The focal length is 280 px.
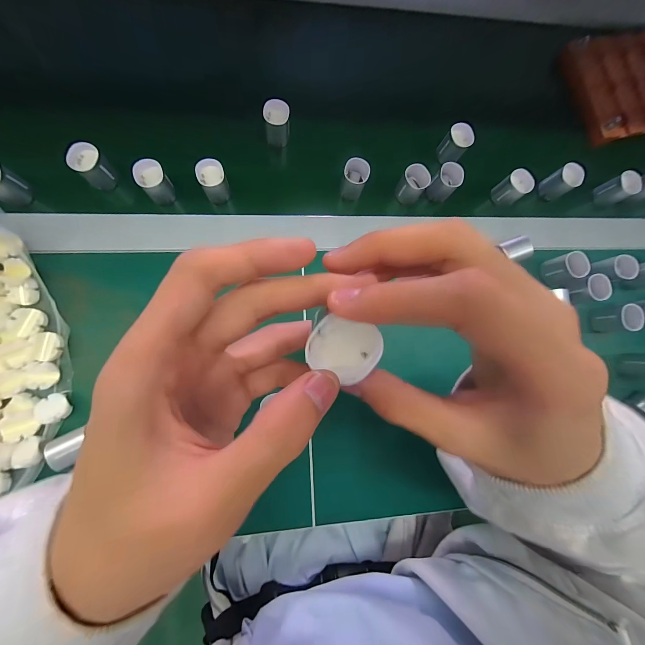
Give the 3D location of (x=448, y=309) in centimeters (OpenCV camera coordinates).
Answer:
(3.7, -0.4, 8.2)

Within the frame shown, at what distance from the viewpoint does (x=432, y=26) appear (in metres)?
0.532

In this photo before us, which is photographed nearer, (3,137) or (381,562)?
(381,562)

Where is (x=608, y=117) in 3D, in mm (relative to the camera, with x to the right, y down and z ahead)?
(386, -278, 380)

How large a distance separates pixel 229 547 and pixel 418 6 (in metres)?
0.925

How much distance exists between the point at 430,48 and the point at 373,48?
12.0 centimetres

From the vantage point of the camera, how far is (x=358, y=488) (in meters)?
0.302

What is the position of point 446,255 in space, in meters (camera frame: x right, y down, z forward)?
(0.045, -0.024, 0.102)

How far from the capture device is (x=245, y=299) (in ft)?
0.365

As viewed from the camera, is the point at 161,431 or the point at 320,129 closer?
the point at 161,431

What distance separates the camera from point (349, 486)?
0.991ft

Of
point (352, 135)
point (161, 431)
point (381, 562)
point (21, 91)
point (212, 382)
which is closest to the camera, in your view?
point (161, 431)

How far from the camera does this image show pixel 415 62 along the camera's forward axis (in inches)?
22.42

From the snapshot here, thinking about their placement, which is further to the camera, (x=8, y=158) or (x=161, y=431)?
(x=8, y=158)

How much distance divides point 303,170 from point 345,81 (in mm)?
205

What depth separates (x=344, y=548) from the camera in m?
0.311

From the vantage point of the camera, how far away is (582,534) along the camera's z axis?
143 millimetres

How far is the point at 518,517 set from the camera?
16.0 cm

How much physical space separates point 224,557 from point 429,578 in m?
0.230

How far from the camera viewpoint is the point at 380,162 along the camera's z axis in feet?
2.219

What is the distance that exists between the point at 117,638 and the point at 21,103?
4.804 ft

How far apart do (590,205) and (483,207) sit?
15.4 cm

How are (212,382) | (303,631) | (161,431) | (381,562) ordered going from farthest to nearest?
(381,562) > (303,631) > (212,382) > (161,431)
